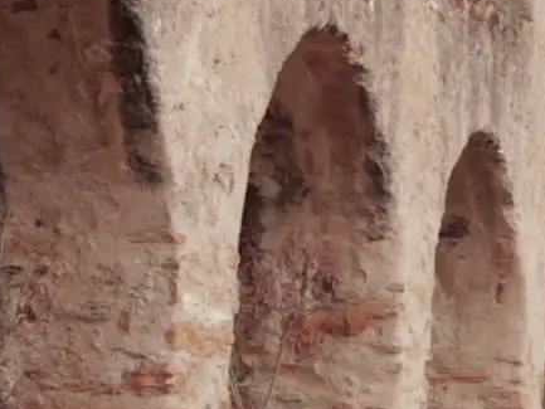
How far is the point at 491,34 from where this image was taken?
1210cm

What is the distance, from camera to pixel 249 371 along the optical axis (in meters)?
10.3

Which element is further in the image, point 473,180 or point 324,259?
point 473,180

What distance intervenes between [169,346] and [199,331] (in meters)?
0.23

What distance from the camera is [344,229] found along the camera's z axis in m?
10.2

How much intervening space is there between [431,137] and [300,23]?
6.74 ft

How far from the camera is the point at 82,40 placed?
749 cm

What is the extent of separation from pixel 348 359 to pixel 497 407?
263 centimetres

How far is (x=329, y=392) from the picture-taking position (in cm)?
1030

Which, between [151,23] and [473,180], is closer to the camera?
[151,23]

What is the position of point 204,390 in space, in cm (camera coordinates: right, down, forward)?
(-24, 66, 793)

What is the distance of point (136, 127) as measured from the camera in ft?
25.0

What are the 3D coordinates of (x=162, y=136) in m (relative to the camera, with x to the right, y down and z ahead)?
(-0.38, -0.23, 7.61)

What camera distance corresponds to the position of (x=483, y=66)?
39.0 feet

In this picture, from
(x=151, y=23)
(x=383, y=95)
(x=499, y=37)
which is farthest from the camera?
(x=499, y=37)

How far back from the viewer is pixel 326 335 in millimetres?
10282

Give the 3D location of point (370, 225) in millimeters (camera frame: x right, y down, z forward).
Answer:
(452, 99, 10194)

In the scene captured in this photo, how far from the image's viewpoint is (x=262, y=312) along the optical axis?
402 inches

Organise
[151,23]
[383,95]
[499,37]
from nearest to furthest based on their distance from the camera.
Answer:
[151,23] → [383,95] → [499,37]

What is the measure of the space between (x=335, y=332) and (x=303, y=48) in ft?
4.64

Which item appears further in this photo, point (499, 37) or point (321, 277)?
point (499, 37)

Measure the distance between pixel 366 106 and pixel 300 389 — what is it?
1381 millimetres

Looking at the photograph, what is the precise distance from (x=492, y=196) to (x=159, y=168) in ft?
16.9
